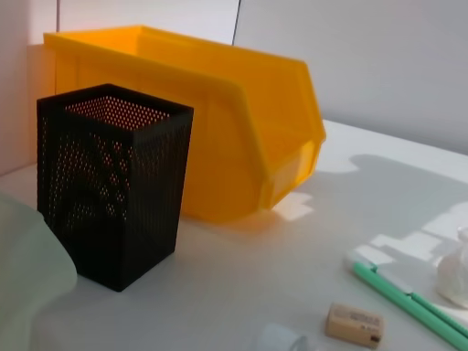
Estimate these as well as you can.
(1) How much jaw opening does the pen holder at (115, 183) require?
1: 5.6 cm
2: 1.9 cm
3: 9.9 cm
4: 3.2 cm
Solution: 3
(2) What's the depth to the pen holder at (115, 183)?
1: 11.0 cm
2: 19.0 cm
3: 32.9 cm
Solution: 3
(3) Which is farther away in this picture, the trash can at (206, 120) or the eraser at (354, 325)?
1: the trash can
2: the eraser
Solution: 1
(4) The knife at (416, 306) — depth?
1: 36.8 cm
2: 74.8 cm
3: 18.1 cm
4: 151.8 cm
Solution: 1
